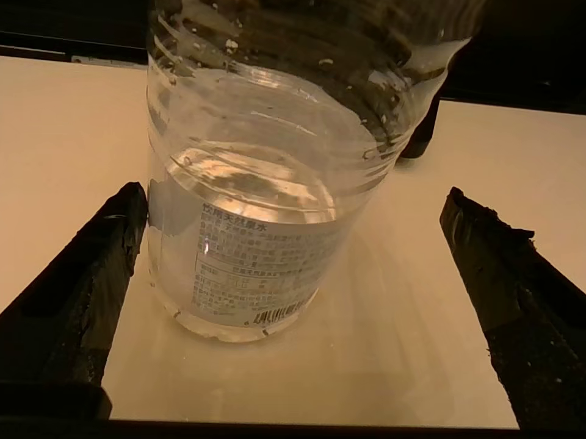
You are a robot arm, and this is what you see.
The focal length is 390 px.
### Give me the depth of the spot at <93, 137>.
7.9 inches

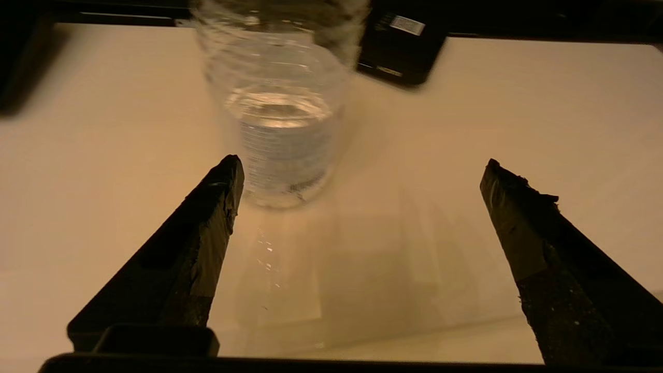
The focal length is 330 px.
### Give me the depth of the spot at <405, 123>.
10.2 inches

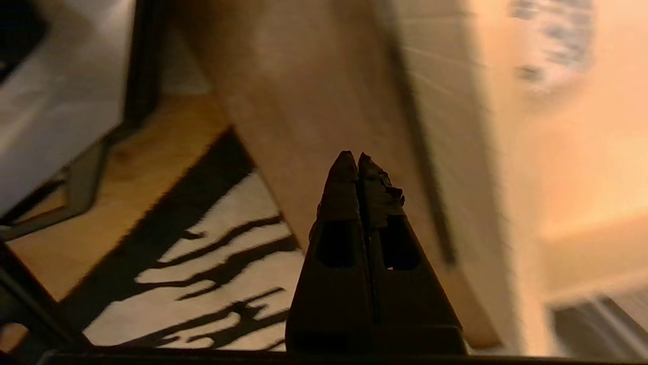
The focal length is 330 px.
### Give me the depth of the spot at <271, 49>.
20.7 inches

